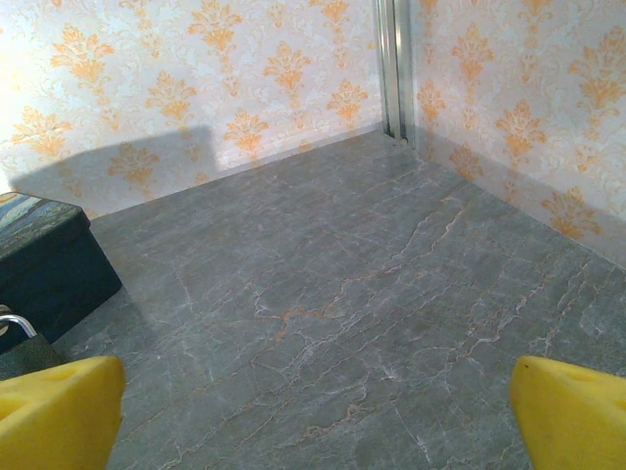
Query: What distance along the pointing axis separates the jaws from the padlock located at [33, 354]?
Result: 11.3cm
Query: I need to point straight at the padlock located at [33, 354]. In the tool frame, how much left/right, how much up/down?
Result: left: 17.9cm, down: 10.2cm
